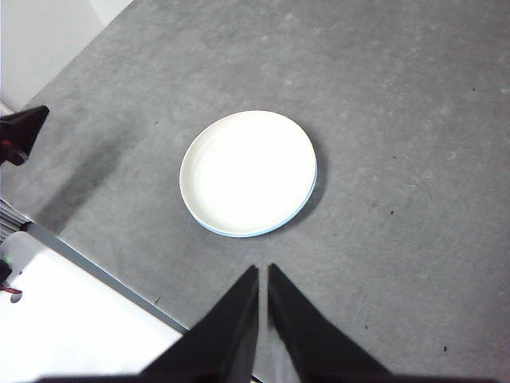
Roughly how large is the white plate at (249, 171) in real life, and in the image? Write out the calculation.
Physical size ≈ 20.2 cm
Opposite edges: (185, 205), (311, 142)
Size in the image = sqrt((311 - 185)^2 + (205 - 142)^2) = 141 px
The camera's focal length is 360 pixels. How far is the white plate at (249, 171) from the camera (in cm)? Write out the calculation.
Distance from the camera = focal length * physical size / size in the image = 360 * 20.2 / 141 = 51.6 cm
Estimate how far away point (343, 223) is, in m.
0.473
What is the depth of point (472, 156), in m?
0.480
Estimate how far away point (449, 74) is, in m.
0.554
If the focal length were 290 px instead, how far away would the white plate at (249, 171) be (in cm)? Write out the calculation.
Distance from the camera = focal length * physical size / size in the image = 290 * 20.2 / 141 = 41.5 cm
